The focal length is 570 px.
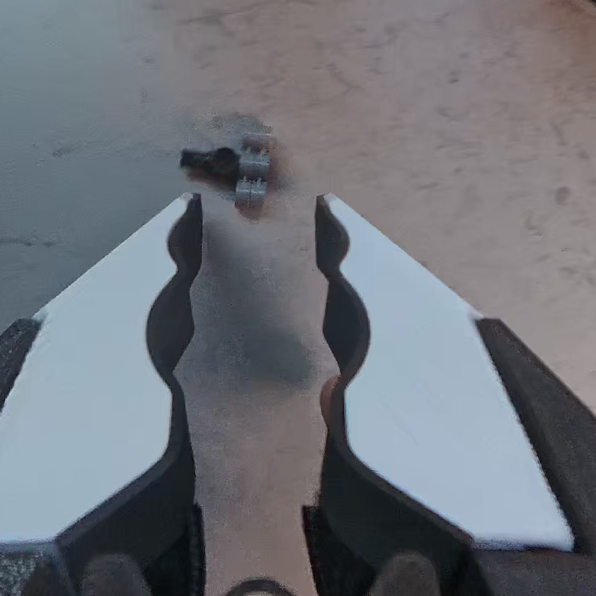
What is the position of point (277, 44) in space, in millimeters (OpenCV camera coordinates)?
(-7, -73, 159)

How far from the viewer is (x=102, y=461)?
0.07 meters

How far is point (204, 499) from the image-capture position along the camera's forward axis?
16.1cm

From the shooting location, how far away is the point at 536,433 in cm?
7.8

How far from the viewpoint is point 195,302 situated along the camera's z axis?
0.16 meters

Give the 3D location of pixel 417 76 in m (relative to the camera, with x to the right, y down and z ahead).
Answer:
(0.034, -0.065, 0.163)

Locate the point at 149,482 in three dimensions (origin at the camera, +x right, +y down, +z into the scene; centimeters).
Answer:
(-1.8, 2.2, 6.9)

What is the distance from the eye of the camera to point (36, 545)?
2.47 inches

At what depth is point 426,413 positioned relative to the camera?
0.263 ft

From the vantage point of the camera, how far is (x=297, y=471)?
163 mm

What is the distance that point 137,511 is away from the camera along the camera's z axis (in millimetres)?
68

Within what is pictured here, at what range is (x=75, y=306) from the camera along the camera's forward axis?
95 mm
